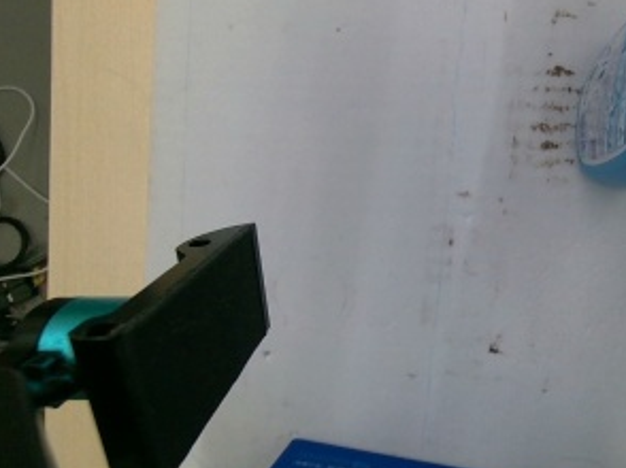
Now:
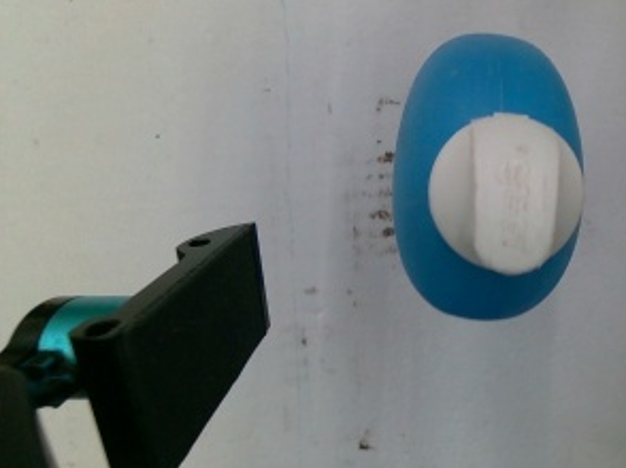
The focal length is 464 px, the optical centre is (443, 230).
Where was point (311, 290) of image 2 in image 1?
[465, 194]
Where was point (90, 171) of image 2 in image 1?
[274, 57]
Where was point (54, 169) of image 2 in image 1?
[243, 52]
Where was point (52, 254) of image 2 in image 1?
[233, 132]
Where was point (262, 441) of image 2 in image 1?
[400, 330]
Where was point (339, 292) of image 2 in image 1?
[491, 199]
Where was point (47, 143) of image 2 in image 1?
[240, 28]
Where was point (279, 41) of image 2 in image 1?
out of view
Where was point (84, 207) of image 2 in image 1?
[265, 91]
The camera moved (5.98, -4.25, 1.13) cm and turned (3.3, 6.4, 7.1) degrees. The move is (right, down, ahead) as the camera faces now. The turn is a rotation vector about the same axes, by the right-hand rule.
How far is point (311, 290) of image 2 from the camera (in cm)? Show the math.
In image 1: (465, 194)
Lens distortion: small
With the camera's turn undone = (465, 194) rotated by (-3.3, -6.4, -7.1) degrees = (410, 221)
Shift in x = 410 - 311 = 99 px
Pixels from centre = 410 - 443 = -33 px
Depth = (focal length * move right - pixels from centre * move ahead) / shift = (464 * 5.98 - (-33) * 1.13) / 99 = (2774.72 - (-37.29)) / 99 = 2812.01 / 99 = 28.4 cm
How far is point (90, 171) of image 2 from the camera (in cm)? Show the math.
In image 1: (274, 57)
Lens distortion: small
With the camera's turn undone = (274, 57) rotated by (-3.3, -6.4, -7.1) degrees = (197, 105)
Shift in x = 197 - 90 = 107 px
Pixels from centre = 197 - 443 = -246 px
Depth = (focal length * move right - pixels from centre * move ahead) / shift = (464 * 5.98 - (-246) * 1.13) / 107 = (2774.72 - (-277.98)) / 107 = 3052.7 / 107 = 28.5 cm
